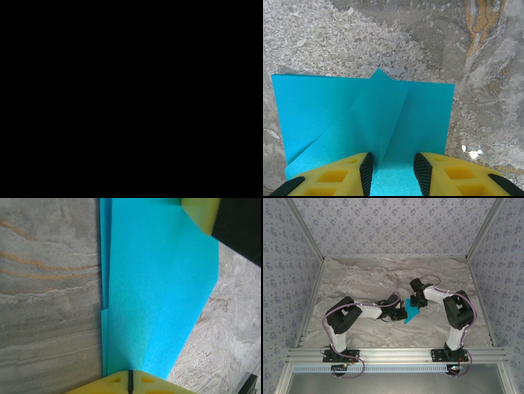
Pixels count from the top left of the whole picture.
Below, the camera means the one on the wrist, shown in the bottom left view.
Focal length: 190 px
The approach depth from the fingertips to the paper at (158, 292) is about 1.9 centimeters.
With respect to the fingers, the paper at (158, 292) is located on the right.
